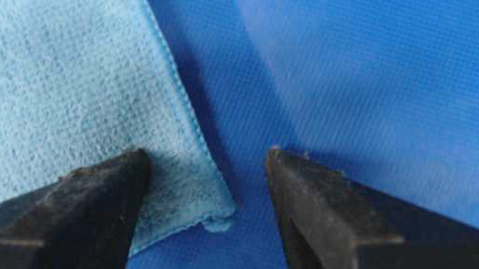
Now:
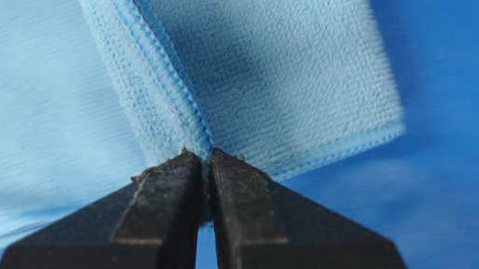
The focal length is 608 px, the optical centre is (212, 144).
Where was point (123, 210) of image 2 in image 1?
on the gripper
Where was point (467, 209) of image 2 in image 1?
out of view
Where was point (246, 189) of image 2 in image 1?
on the gripper
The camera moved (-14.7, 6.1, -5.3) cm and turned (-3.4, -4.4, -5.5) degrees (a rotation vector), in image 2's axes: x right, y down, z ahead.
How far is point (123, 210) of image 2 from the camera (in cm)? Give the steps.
Match in image 1: it moves with the camera, so can't triangulate
Depth by eye ≈ 10.1 cm
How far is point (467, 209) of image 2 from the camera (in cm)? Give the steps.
Match in image 1: out of view, so can't triangulate
Depth by eye ≈ 21.4 cm
